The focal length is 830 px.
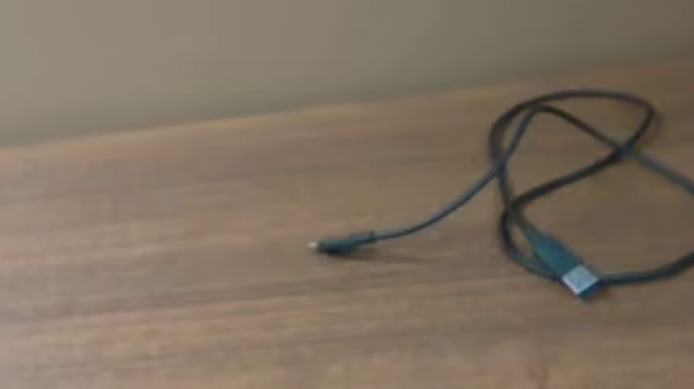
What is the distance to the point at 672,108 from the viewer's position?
54.8 centimetres

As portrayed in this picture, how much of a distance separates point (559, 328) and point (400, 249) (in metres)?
0.10

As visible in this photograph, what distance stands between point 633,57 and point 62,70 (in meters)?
0.44

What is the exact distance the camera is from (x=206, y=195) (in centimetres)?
53.7

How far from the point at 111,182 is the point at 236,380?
0.772 feet

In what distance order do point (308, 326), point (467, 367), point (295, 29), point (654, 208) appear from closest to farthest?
point (467, 367) → point (308, 326) → point (654, 208) → point (295, 29)

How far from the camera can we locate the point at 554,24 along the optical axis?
2.011ft

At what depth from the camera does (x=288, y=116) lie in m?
0.63

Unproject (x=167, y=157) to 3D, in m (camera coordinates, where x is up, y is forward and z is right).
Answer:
(0.027, 0.593, -0.128)

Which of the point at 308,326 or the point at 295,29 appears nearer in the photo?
the point at 308,326

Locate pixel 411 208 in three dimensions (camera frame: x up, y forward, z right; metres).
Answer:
(-0.007, 0.490, 0.037)

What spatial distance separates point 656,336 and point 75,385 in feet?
0.87

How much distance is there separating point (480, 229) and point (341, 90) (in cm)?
21.9

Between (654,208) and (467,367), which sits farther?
(654,208)

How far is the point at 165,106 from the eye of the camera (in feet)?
2.12

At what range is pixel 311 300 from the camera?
16.84 inches

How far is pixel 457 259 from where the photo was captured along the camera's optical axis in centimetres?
43.8

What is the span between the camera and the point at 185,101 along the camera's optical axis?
25.40 inches

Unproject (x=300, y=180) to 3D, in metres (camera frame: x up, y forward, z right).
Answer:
(0.010, 0.536, -0.030)

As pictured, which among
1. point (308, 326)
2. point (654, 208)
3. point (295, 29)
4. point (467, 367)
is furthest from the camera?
point (295, 29)

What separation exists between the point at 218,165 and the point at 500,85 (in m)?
0.22

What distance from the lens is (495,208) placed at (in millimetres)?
477

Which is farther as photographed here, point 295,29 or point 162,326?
point 295,29
